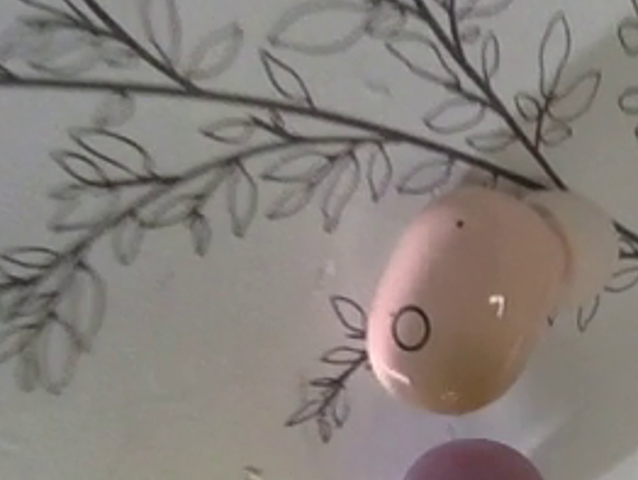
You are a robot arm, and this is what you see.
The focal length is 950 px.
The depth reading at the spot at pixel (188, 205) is 0.085 meters.
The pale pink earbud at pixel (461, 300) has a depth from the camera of 0.082 meters.
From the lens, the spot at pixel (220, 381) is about 0.091 meters away.
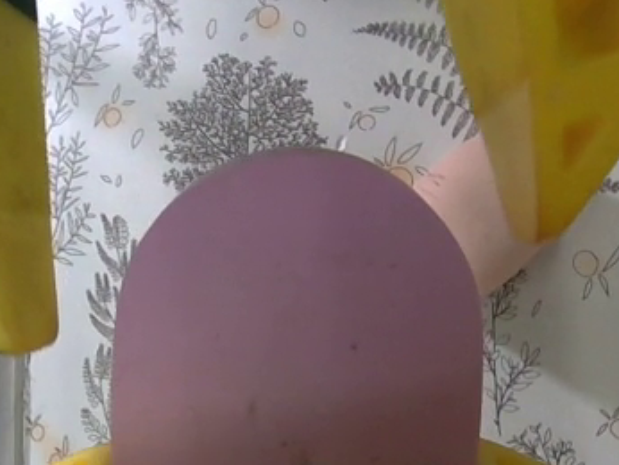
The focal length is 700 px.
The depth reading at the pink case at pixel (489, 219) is 0.213 meters.
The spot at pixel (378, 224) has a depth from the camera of 0.072 meters.
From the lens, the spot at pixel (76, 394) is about 0.257 meters away.
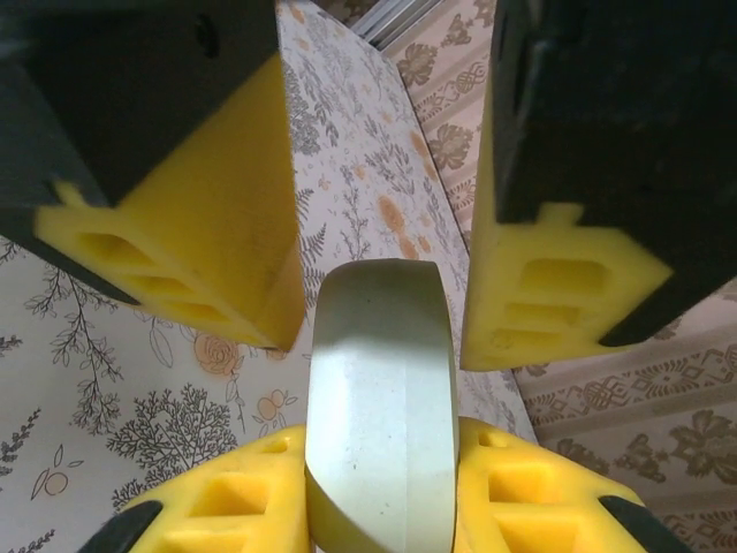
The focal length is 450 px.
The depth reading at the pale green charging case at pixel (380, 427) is 0.070 meters.
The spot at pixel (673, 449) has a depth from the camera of 0.445 meters.
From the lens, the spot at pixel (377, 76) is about 0.575 meters away.
